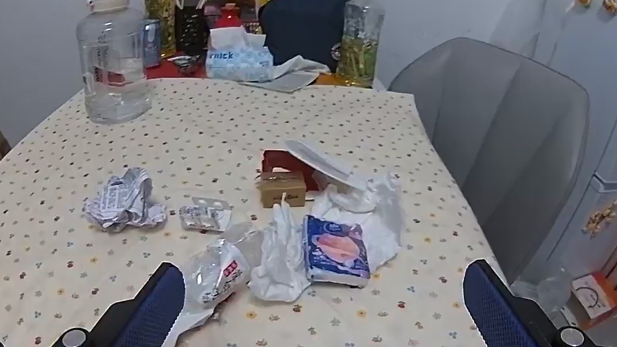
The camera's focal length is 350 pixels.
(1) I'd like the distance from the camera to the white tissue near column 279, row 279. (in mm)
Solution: 260 mm
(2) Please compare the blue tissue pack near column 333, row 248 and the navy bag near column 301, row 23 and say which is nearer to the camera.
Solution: the blue tissue pack
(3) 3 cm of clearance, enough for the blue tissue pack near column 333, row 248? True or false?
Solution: false
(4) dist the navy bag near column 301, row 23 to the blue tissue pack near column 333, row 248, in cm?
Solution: 60.7 cm
